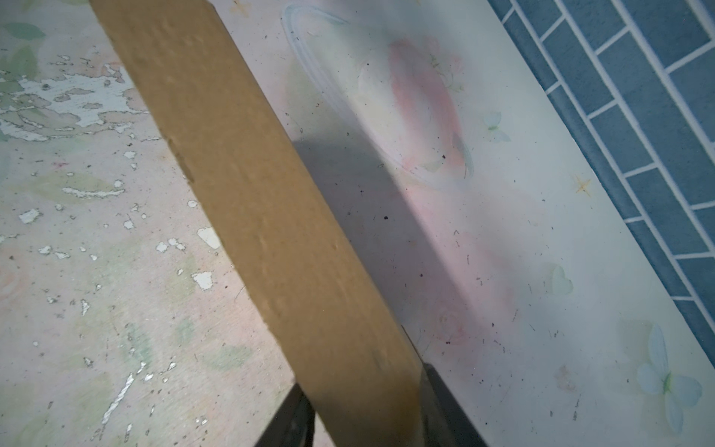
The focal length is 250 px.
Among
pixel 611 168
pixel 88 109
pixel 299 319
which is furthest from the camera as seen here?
pixel 611 168

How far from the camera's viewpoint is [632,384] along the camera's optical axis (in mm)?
293

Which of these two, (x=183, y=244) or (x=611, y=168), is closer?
(x=183, y=244)

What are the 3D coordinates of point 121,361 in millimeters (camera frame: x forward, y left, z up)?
(193, 178, -98)

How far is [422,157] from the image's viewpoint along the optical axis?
294 millimetres

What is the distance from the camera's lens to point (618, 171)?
0.357 m

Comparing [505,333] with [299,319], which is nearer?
[299,319]

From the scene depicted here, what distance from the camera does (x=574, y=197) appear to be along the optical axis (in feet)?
1.102

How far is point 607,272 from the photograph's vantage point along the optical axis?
12.65 inches

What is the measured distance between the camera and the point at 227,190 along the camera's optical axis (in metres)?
0.088

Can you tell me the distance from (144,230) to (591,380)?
1.587 feet

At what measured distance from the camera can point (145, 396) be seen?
0.191 meters

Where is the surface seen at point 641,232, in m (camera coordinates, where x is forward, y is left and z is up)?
(0.362, -0.420, -0.012)

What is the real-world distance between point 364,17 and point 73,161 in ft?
1.059

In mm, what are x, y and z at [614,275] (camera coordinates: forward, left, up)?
(323, -341, -65)

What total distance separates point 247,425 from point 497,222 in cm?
31.4

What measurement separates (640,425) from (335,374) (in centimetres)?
43.9

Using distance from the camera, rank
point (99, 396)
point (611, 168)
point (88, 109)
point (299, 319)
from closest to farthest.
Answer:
point (299, 319) → point (99, 396) → point (88, 109) → point (611, 168)

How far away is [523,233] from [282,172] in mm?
314

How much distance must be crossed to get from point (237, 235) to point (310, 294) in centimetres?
3.0

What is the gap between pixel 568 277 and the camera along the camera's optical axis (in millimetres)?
305

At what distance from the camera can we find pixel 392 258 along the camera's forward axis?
0.259 metres

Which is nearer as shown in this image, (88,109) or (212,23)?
(212,23)
